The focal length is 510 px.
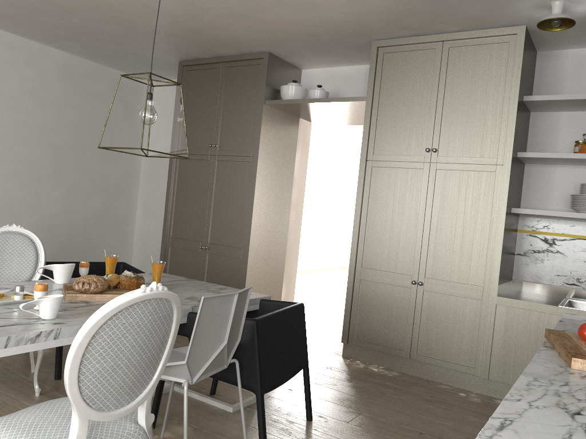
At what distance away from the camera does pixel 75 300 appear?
2180 millimetres

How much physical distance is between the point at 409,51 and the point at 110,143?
3366 mm

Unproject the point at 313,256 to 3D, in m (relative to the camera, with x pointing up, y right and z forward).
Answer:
(-0.68, 0.38, 9.38)

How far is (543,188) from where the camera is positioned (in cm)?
359

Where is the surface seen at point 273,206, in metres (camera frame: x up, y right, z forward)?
(0.12, -0.17, 4.54)

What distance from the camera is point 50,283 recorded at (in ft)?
8.22

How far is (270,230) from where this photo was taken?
4.53 m

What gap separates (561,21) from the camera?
114 inches

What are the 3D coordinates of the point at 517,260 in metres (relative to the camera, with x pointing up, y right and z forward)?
(-0.29, 1.61, 3.65)

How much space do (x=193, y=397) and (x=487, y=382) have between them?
1870 mm

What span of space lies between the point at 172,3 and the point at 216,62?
1.16 metres

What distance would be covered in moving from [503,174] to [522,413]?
99.8 inches

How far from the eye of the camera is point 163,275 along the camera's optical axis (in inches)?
123

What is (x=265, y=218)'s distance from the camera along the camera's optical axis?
14.6 feet

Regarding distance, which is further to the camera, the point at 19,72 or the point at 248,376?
the point at 19,72

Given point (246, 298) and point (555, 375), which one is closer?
point (555, 375)

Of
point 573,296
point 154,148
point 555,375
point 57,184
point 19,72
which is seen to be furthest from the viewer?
point 57,184

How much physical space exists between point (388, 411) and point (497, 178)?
161cm

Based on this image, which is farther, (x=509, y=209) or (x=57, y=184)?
(x=57, y=184)

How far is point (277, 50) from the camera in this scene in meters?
4.22

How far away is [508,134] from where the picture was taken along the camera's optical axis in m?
3.23

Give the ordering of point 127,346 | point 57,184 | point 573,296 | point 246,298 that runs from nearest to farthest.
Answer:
point 127,346 < point 246,298 < point 573,296 < point 57,184

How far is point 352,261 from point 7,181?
3.19 meters
